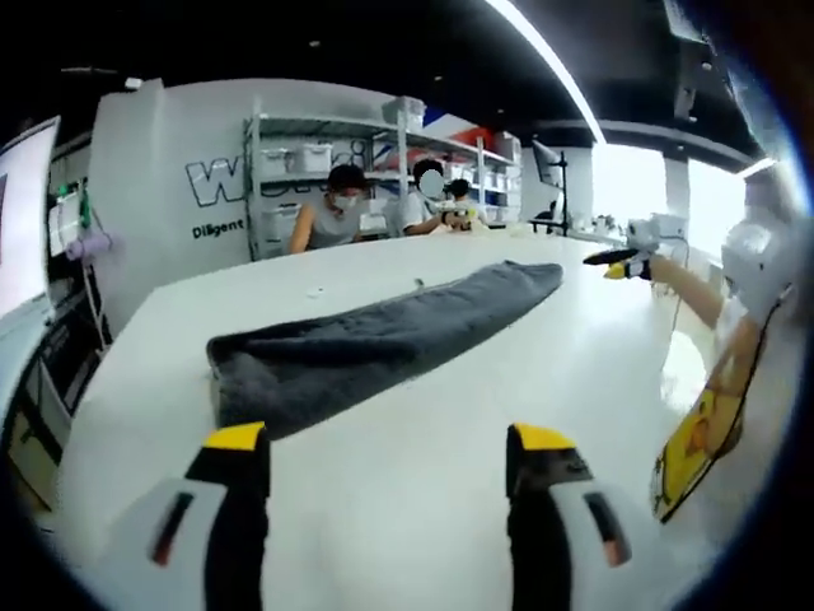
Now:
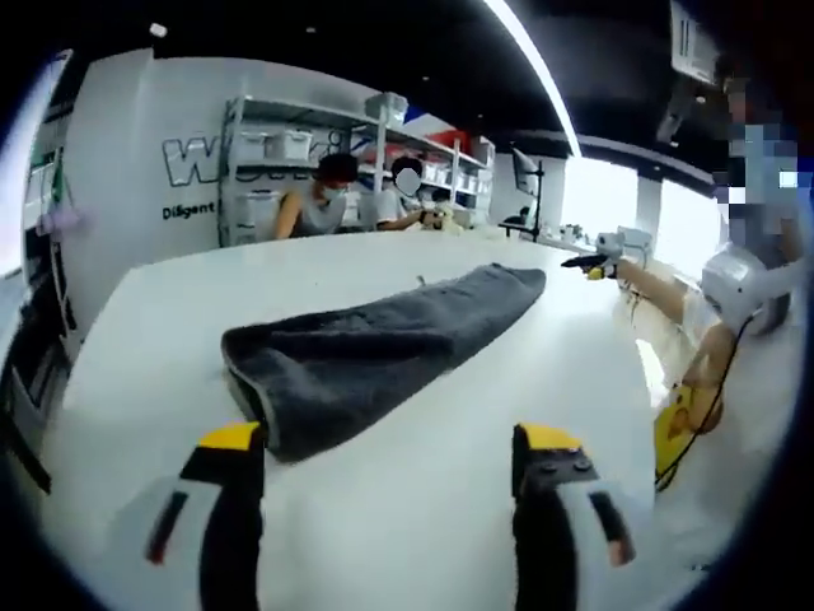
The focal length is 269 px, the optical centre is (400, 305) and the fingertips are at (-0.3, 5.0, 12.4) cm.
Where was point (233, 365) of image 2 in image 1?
[216, 369]
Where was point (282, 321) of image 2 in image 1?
[259, 330]
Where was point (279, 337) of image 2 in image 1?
[253, 345]
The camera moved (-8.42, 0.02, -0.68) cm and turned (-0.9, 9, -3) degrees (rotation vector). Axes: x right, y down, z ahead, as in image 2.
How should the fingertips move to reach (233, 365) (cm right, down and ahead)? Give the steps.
In image 1: (216, 369)
Lens distortion: too large to triangulate
Depth by eye ~ 19.6 cm
Right of the camera ~ -14.4 cm
Down from the camera ~ 5.2 cm
From the fingertips = (right, down, depth) - fingertips = (-14.4, 5.2, 19.6) - (-0.3, 5.0, 12.4) = (-14.1, 0.2, 7.2) cm
Between the fingers? no
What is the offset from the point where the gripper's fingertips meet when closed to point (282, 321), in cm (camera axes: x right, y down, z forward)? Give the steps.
In image 1: (259, 330)
Lens distortion: too large to triangulate
Depth by eye ~ 26.7 cm
Right of the camera ~ -12.5 cm
Down from the camera ~ 1.7 cm
From the fingertips = (right, down, depth) - fingertips = (-12.5, 1.7, 26.7) - (-0.3, 5.0, 12.4) = (-12.2, -3.3, 14.3) cm
Between the fingers? no
